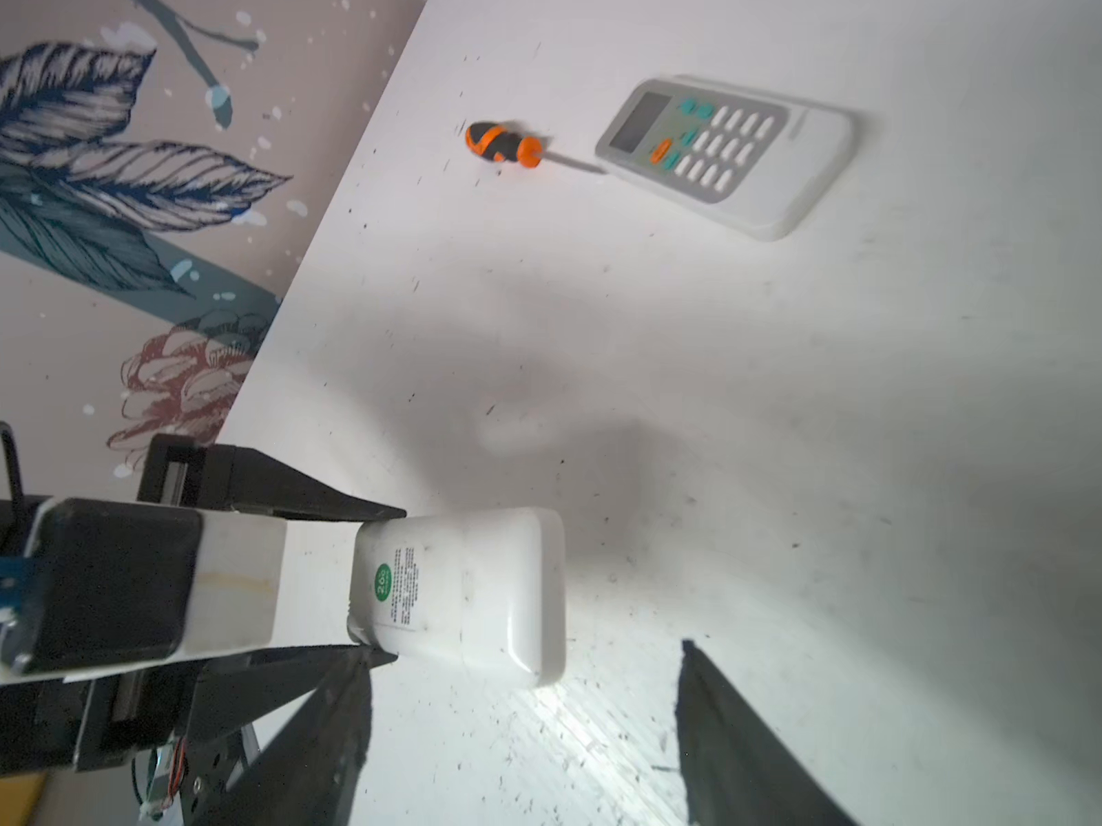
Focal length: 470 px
- distance camera to the round green sticker at pixel (383, 572): 208 mm
- nearer item, the screwdriver at pixel (497, 144) vs the white remote control at pixel (741, 153): the white remote control
- the white remote control at pixel (741, 153)_width: 61 mm
